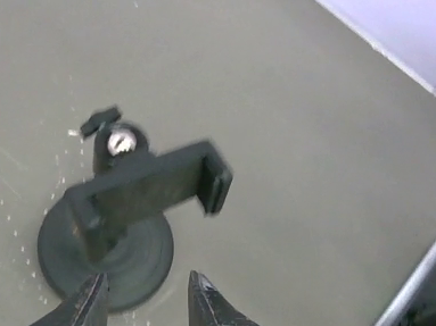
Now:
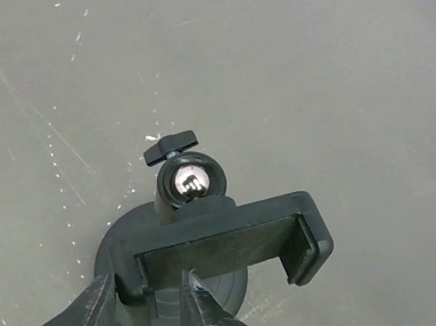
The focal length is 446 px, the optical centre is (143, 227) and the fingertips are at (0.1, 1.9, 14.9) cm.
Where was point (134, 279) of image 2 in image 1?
[87, 217]
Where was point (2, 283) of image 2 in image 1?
out of view
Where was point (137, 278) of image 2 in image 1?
[89, 216]
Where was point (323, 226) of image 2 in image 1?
[223, 162]
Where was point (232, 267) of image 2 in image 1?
[161, 206]
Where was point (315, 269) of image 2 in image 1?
[223, 197]
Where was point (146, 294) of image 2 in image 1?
[98, 228]
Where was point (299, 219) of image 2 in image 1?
[205, 161]
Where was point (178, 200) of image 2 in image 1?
[112, 159]
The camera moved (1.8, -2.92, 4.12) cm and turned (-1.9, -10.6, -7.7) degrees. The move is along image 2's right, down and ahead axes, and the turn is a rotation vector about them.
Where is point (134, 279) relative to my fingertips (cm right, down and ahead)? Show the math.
Match in image 1: (87, 217)
Lens distortion: small
With the camera's turn undone = (87, 217) rotated by (1.9, 10.6, 7.7) degrees = (172, 200)
Disparity in y = 200 - 279 = -79 px
Pixels from centre = 200 - 227 = -27 px
Depth = (focal length * move down - pixels from centre * move ahead) / disparity = (446 * (-2.92) - (-27) * 4.12) / (-79) = (-1302.32 - (-111.24)) / (-79) = -1191.08 / (-79) = 15.1 cm
Right of the camera = (x - centre x) * depth / focal length = (134 - 143) * 15.1 / 446 = -0.3 cm
Down from the camera = (y - centre y) * depth / focal length = (279 - 227) * 15.1 / 446 = 1.8 cm
Offset = (right, down, depth) - fingertips = (-0.3, 1.8, 15.1) - (0.1, 1.9, 14.9) = (-0.4, -0.1, 0.2) cm
Would the fingertips close on that exact spot? yes
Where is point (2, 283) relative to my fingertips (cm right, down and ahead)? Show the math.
Match in image 1: out of view, so can't triangulate
Depth ≈ 33.6 cm
Right of the camera = (x - centre x) * depth / focal length = (2 - 143) * 33.6 / 446 = -10.6 cm
Down from the camera = (y - centre y) * depth / focal length = (283 - 227) * 33.6 / 446 = 4.2 cm
Offset = (right, down, depth) - fingertips = (-10.6, 4.2, 33.6) - (0.1, 1.9, 14.9) = (-10.7, 2.3, 18.7) cm
Would the fingertips close on that exact spot? no
